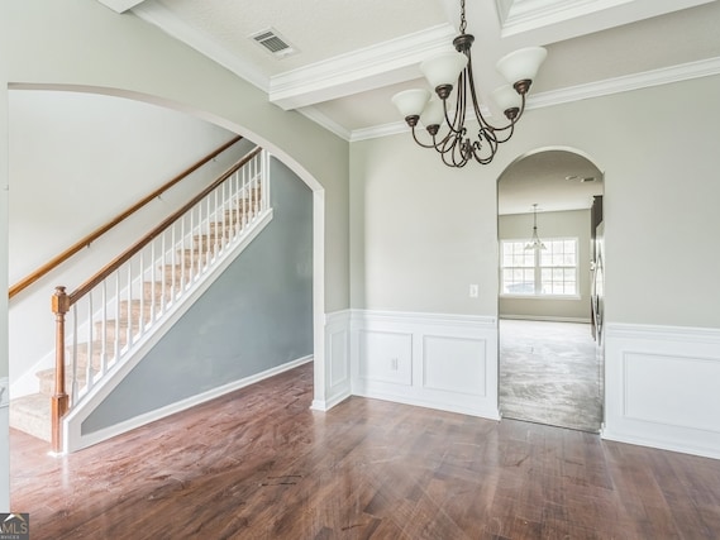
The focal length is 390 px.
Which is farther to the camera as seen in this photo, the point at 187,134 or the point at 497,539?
the point at 187,134

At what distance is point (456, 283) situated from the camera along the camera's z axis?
3603 millimetres

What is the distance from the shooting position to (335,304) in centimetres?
384

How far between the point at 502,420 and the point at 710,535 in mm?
1507

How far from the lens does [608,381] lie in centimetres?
306

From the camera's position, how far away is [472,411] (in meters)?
3.50

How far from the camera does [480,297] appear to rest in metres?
3.51

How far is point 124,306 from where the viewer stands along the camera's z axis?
382 cm

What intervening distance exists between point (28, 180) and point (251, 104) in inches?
87.2

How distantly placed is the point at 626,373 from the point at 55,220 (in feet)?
16.4

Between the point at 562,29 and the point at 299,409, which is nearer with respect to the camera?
the point at 562,29

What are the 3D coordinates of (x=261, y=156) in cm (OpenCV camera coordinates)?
(-123, -142, 481)

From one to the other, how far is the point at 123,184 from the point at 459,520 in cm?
424

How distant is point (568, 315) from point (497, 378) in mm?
6908

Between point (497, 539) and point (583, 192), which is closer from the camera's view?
point (497, 539)

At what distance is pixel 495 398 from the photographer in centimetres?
344

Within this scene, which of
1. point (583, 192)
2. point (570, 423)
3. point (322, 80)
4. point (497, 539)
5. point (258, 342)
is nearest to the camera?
point (497, 539)

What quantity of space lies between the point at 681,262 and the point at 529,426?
1687 millimetres

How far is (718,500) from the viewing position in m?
2.26

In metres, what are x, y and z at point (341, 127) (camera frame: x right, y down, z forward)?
(-0.19, -1.41, 3.82)

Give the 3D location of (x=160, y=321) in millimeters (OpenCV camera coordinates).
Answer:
(-1768, 459, 3393)

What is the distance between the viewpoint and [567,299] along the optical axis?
9304 mm

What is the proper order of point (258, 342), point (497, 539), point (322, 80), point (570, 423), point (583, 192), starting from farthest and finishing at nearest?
point (583, 192) > point (258, 342) > point (570, 423) > point (322, 80) > point (497, 539)
